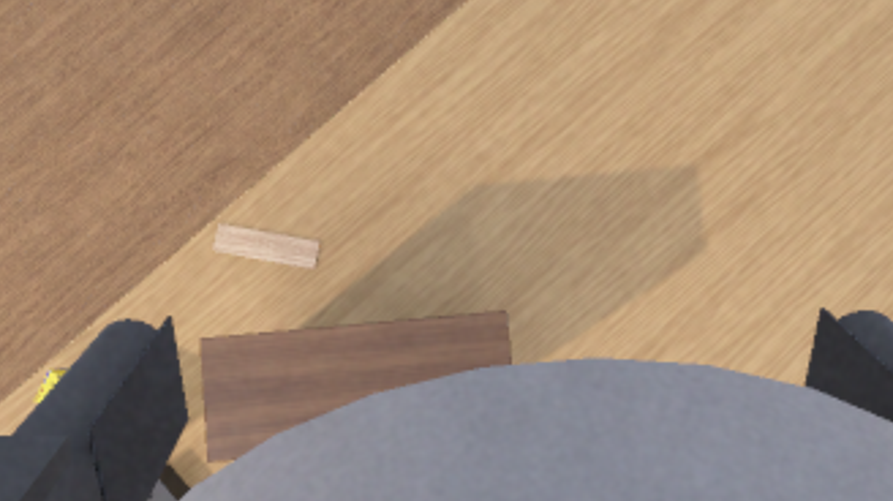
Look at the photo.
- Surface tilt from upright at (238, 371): 90°
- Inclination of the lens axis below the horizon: 85°
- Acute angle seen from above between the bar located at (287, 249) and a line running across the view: 10°
